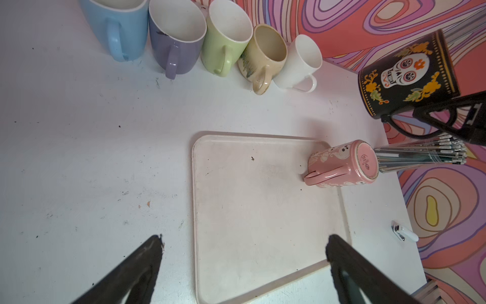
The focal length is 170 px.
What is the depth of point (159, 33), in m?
0.25
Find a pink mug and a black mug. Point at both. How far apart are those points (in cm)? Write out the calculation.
Pink mug: pixel (345, 165), depth ~ 34.1 cm
Black mug: pixel (409, 80), depth ~ 26.5 cm
Difference in the image plane ~ 14.1 cm
Depth difference = 34.1 - 26.5 = 7.6 cm
Total distance = sqrt(difference in the image plane**2 + depth difference**2) = sqrt(14.1**2 + 7.6**2) = 16.0 cm
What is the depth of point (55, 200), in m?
0.22
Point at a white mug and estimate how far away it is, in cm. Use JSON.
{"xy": [304, 69], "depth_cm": 36.9}
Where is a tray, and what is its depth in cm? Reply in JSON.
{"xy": [265, 220], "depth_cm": 34.0}
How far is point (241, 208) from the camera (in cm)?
32.4
